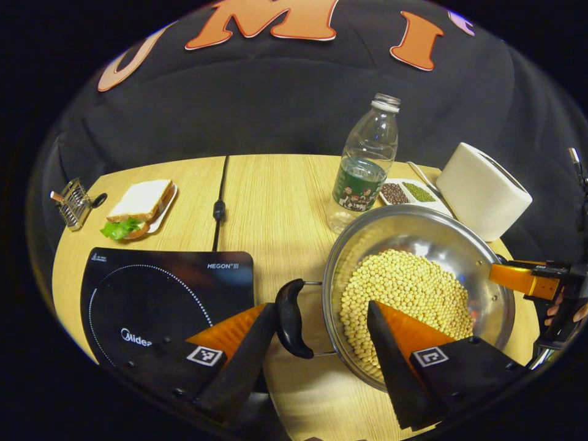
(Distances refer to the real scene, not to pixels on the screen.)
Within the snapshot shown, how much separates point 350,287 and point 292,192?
0.24 metres

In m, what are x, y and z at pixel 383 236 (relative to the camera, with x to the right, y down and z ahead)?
(0.116, 0.023, 0.236)

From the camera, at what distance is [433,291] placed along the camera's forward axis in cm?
20.2

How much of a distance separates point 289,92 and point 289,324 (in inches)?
19.46

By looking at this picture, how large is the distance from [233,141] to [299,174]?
0.759 ft

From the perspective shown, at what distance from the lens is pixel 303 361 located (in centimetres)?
16.5

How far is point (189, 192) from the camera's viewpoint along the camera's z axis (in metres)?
0.36

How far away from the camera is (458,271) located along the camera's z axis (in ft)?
0.69

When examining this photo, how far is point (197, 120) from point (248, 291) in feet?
1.64

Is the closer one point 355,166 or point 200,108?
point 355,166

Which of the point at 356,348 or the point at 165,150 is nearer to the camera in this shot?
the point at 356,348

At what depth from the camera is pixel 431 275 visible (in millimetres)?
220

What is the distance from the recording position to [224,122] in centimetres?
43.3

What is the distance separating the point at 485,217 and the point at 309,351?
394mm

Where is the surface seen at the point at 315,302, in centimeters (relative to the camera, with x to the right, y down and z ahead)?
(2.4, 11.6, 22.2)

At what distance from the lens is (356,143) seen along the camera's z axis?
0.20m

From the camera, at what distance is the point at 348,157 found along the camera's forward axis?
0.717 feet

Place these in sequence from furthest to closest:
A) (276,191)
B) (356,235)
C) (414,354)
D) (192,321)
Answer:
(276,191) > (356,235) > (192,321) > (414,354)

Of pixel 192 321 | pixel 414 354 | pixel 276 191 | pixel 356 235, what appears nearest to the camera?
pixel 414 354

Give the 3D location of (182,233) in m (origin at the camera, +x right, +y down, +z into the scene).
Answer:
(-0.184, 0.022, 0.284)

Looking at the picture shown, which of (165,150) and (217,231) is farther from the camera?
(165,150)

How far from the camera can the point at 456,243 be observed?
211 millimetres

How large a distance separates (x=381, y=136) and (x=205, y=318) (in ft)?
0.91
